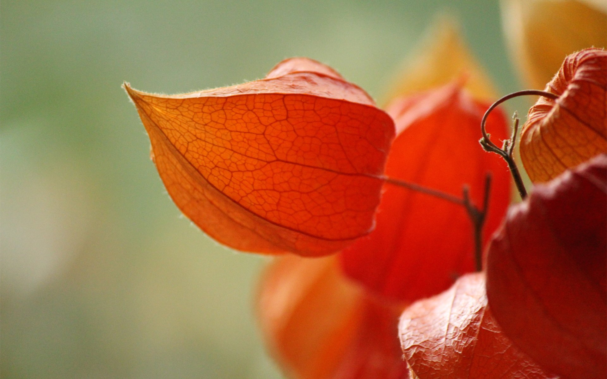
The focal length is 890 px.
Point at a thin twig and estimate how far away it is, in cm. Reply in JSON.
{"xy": [463, 202], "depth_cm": 18.9}
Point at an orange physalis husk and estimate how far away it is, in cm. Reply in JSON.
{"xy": [273, 158], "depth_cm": 16.1}
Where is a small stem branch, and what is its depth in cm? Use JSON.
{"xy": [513, 138], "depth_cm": 15.2}
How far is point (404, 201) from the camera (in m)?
0.213
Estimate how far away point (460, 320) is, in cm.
15.6
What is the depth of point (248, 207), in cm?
16.3
